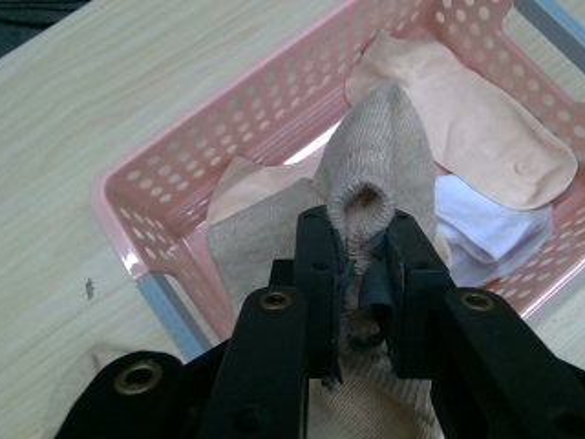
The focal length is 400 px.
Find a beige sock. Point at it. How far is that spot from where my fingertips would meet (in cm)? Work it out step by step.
Where the fingertips would meet: pixel (351, 246), depth ≈ 11.4 cm
Beige sock: pixel (494, 147), depth ≈ 30.5 cm
Forward = object depth - fingertip depth = 30.5 - 11.4 = 19.1 cm
Right of the fingertips ≈ 12.6 cm
Down from the fingertips ≈ -6.3 cm
Straight-line distance = sqrt(forward^2 + right^2 + down^2) = sqrt(19.1^2 + 12.6^2 + (-6.3)^2) = 23.7 cm
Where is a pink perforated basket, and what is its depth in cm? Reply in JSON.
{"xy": [278, 105], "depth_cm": 29.1}
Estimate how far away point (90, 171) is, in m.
0.320
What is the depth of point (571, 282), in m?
0.293
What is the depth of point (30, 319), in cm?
29.7
